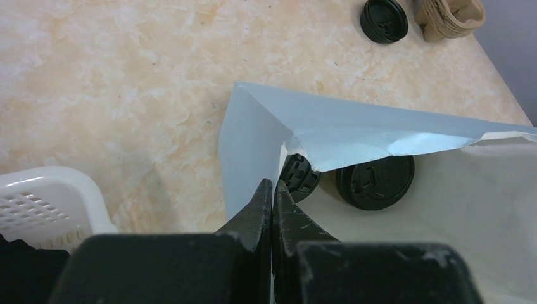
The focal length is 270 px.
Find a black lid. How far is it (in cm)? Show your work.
Location: (373, 183)
Edges: (340, 193), (413, 176)
Size in the image = √((413 − 340)² + (193 − 176)²) = 75 px
Real size ≈ 7.4 cm
Distance = focal length × real size ÷ size in the image = 270 × 7.4 ÷ 75 = 26.6 cm
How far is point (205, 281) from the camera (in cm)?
3.0
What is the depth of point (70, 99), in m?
0.33
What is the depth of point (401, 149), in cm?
11.0
